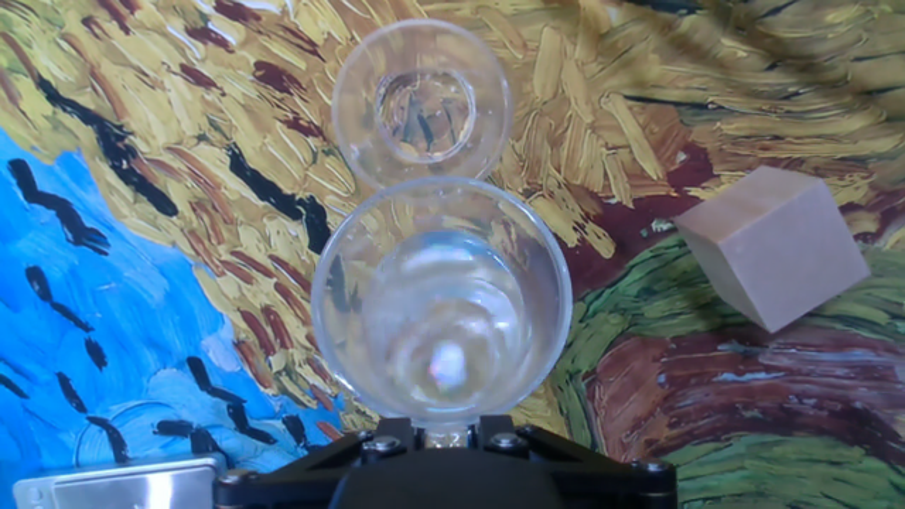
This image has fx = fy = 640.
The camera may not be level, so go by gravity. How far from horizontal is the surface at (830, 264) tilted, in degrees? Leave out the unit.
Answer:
1
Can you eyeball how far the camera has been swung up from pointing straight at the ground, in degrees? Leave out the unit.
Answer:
14
